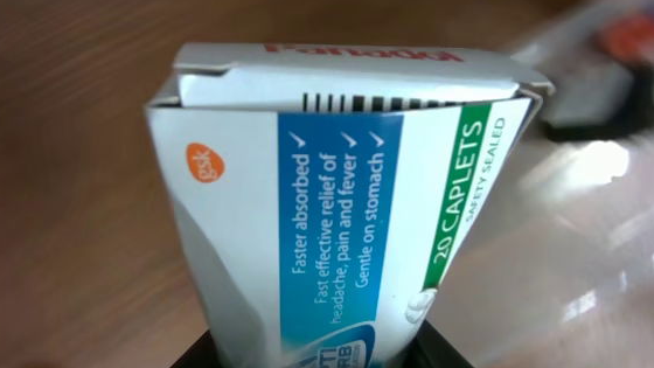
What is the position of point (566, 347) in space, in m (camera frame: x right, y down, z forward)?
(0.194, 0.132, 0.303)

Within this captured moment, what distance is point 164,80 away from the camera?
0.269 m

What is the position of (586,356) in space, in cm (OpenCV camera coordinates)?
(21.1, 14.1, 30.5)

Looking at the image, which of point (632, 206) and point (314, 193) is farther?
point (632, 206)

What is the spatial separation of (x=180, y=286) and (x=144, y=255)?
35 mm

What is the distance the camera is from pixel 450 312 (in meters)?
0.294

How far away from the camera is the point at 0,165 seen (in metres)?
0.265

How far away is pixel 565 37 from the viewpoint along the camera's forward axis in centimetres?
28.7

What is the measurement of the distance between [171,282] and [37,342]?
10.7 centimetres

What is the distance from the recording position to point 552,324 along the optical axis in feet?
0.987

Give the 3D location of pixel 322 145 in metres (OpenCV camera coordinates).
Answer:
(-0.001, -0.005, 0.045)

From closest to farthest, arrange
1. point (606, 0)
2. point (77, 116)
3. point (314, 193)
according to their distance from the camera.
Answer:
1. point (314, 193)
2. point (77, 116)
3. point (606, 0)

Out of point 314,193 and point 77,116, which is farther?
point 77,116

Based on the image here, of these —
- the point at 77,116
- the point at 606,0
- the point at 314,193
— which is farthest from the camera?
the point at 606,0

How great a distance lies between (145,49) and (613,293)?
406mm

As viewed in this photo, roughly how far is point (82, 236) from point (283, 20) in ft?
0.700

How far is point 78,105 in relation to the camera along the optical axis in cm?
26.6

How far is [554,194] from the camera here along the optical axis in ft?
0.965

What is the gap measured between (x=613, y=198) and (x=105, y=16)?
40.4 cm

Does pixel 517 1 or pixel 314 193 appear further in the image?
pixel 517 1

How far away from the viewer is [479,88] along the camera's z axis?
45 millimetres

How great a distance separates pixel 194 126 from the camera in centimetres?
4.3

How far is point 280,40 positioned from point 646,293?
35.1 centimetres
